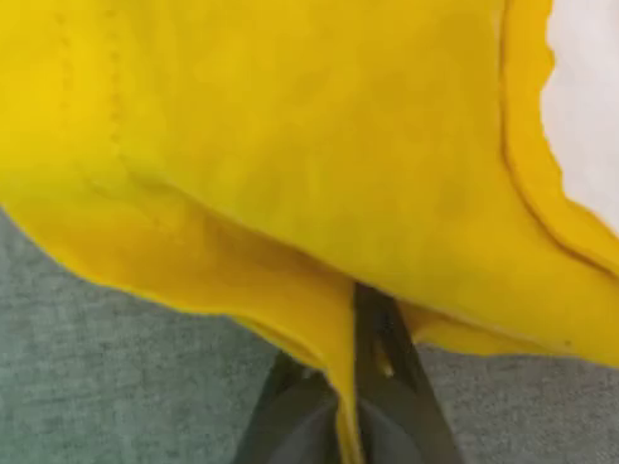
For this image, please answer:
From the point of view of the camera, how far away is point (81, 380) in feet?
0.29

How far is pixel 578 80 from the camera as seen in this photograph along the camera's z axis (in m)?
0.10

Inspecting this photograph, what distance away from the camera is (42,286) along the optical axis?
8.7cm

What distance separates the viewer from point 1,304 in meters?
0.09

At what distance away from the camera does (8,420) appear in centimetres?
8.6

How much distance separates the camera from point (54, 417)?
87 millimetres

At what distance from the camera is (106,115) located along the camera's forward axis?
7.5 cm

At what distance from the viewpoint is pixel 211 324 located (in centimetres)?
9.4

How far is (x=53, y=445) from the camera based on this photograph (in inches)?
3.45
